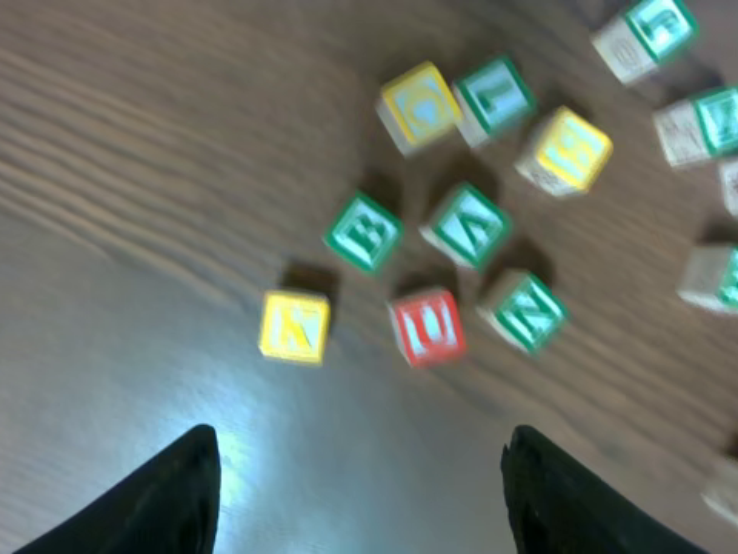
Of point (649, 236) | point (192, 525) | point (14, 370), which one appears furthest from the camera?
point (649, 236)

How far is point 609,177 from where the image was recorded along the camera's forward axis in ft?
0.929

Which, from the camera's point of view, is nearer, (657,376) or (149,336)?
(149,336)

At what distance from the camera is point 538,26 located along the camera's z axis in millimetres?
276

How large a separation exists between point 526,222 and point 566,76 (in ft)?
0.275

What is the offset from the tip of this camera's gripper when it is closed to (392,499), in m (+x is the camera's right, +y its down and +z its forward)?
(0.016, 0.092, 0.187)

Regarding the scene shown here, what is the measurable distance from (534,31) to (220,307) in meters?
0.229

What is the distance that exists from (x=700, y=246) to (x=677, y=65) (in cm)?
10.4

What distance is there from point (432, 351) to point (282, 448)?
4.03 inches

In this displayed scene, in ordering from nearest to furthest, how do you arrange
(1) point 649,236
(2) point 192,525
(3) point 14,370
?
(2) point 192,525 < (3) point 14,370 < (1) point 649,236

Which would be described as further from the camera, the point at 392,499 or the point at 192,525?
the point at 392,499

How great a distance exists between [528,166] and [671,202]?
0.306 ft

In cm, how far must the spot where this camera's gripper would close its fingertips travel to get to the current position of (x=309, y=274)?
18.3

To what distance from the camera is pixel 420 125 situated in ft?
0.801

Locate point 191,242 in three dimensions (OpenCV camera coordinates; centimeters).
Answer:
(-9.6, -1.9, 26.7)

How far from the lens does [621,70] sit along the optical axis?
27.3 cm

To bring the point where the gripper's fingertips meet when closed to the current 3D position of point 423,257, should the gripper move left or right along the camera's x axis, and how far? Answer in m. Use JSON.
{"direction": "right", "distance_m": 0.033}

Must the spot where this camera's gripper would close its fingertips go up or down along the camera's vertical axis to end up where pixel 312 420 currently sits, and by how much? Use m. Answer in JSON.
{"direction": "down", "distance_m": 0.046}

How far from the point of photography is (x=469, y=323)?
11.06 inches

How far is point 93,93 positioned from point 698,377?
1.228 feet

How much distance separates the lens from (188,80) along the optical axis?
0.263 metres

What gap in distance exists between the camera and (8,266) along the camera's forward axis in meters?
0.259

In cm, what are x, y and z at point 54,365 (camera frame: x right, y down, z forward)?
(-17.0, 4.8, 26.4)

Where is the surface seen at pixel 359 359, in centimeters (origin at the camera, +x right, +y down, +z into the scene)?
(-0.6, 4.5, 27.7)

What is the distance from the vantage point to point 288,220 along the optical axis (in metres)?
0.270

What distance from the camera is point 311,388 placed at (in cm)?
27.6
